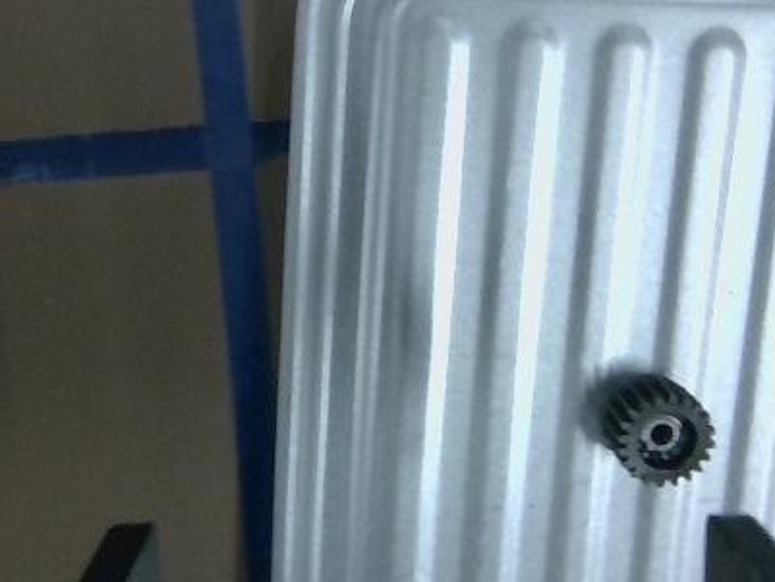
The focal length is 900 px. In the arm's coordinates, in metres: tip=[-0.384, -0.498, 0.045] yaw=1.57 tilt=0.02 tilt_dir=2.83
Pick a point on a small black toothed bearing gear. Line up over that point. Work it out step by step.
Small black toothed bearing gear: pixel (658, 430)
Spot straight below the gripper: (410, 448)
Error right in the picture ≈ 0.054 m
Error up in the picture ≈ 0.005 m
Picture right, in the arm's axes = (cos(yaw), sin(yaw)) = (cos(1.57), sin(1.57)) = (0.001, 1.000)
Picture up, in the arm's axes = (-sin(yaw), cos(yaw)) = (-1.000, 0.001)
Move = error right · picture right + error up · picture up = 0.054 · (0.001, 1.000) + 0.005 · (-1.000, 0.001) = (-0.005, 0.054) m
Target = tip + move = (-0.384, -0.498) + (-0.005, 0.054) = (-0.389, -0.444) m
Length of the move = √((-0.005)² + 0.054²) = 0.054 m
Lined up before the move (within 0.02 m)? 0.054 ≥ 0.02, so no
